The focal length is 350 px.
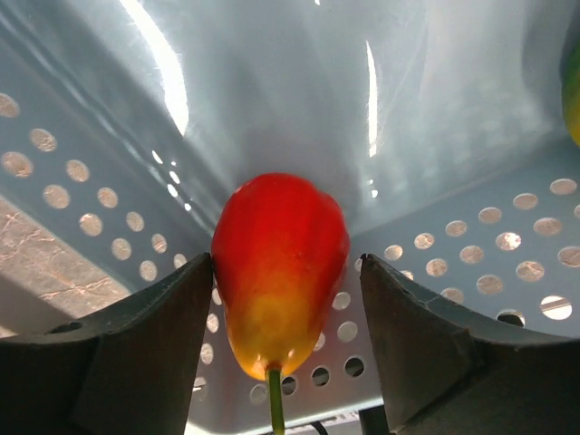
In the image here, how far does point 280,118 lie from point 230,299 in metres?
0.07

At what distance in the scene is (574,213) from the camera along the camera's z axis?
0.13 m

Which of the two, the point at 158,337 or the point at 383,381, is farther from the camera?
the point at 383,381

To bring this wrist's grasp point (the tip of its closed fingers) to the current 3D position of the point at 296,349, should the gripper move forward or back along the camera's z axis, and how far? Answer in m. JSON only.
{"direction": "back", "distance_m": 0.027}

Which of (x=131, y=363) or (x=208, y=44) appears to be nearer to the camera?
(x=131, y=363)

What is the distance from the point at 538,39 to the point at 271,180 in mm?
112

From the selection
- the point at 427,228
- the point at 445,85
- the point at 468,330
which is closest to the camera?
the point at 468,330

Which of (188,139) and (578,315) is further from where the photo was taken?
(188,139)

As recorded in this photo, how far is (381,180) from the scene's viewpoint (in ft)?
0.54

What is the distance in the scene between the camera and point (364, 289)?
5.70 inches

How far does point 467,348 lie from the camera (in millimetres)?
62

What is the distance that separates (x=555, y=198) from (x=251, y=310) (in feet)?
0.42

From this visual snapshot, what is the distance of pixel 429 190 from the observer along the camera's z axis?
0.547ft

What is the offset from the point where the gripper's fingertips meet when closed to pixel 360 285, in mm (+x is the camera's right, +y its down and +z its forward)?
(35, 15, 16)

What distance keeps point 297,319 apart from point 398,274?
0.124ft

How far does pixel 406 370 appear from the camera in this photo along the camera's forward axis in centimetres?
9.3

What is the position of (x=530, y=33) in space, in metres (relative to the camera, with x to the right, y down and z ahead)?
(0.086, -0.066, 0.126)

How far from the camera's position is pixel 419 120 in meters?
0.15

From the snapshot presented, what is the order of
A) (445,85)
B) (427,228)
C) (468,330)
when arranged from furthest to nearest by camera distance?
(427,228) → (445,85) → (468,330)

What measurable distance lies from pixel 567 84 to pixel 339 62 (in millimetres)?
88

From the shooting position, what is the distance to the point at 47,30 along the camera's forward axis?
0.393 ft

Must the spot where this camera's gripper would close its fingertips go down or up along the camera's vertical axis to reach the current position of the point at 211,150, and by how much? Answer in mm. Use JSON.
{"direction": "up", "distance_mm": 46}

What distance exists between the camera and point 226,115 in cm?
14.2

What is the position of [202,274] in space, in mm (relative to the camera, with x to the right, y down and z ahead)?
(-33, 21, 133)

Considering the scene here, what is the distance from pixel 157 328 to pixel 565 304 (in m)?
0.13

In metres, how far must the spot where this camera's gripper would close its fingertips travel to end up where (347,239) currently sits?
0.03

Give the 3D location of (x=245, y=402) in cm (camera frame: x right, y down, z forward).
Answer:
(-1.8, 7.6, 14.5)
